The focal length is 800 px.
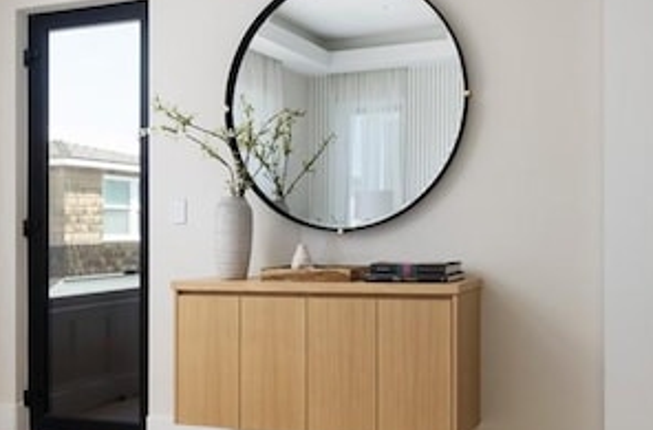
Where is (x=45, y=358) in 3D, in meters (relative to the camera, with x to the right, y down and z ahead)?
(-1.50, 0.77, 4.35)

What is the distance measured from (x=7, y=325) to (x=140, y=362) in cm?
79

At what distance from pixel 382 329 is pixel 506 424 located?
71 centimetres

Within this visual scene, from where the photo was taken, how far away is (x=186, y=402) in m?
3.43

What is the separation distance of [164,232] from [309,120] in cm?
95

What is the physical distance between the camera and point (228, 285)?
336cm

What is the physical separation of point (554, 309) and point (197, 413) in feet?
5.10

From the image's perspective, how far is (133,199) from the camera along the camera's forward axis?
13.9 feet

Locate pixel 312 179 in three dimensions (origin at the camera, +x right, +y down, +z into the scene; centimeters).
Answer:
(-6, -16, 366)

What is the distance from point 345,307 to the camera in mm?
3154

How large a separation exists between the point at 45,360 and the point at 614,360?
9.61ft

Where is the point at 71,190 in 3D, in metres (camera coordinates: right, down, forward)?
(-1.36, -0.13, 4.35)

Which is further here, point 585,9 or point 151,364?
point 151,364

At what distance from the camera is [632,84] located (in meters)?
3.10

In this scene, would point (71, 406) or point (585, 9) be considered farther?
point (71, 406)

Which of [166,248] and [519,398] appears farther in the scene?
[166,248]

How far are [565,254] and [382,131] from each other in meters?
0.95

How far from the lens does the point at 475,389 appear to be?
3.24 metres

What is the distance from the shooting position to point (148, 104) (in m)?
4.13

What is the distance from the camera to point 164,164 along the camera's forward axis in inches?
157

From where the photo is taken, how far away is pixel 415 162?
345cm
